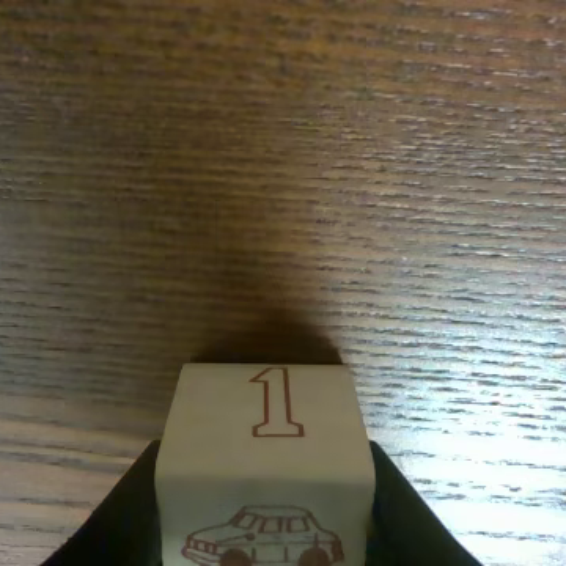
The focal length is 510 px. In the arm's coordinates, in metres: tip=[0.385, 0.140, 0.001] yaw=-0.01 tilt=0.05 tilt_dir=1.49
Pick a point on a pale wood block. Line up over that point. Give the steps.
Pale wood block: at (263, 477)
Going straight down, the gripper lands at: (260, 468)
Error right in the image ~ 0.000 m
Error up in the image ~ 0.015 m
Image right, in the arm's axes = (cos(yaw), sin(yaw)) = (cos(-0.01), sin(-0.01)) = (1.000, -0.010)
Image up, in the arm's axes = (-sin(yaw), cos(yaw)) = (0.010, 1.000)
Move = error right * image right + error up * image up = 0.000 * (1.000, -0.010) + 0.015 * (0.010, 1.000) = (0.000, 0.015) m
New position = tip + move = (0.385, 0.140) + (0.000, 0.015) = (0.385, 0.155) m
Length of the move = sqrt(0.000**2 + 0.015**2) = 0.015 m
Lined up to begin with (within 0.02 m)? 0.015 < 0.02, so yes
